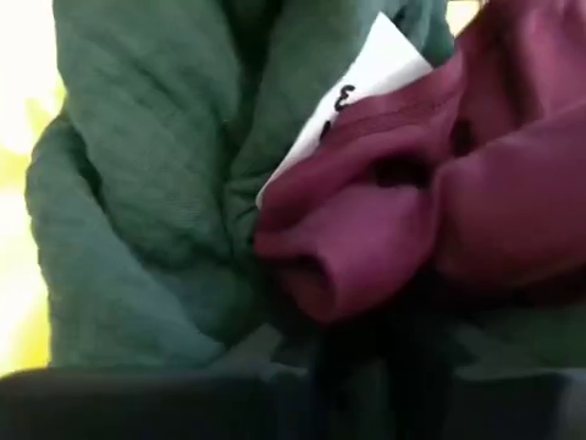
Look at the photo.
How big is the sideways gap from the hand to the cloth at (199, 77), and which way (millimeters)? Maybe 39 millimeters left.
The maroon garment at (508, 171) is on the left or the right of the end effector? Hmm, right.
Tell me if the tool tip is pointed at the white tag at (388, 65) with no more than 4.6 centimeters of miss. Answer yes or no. No.
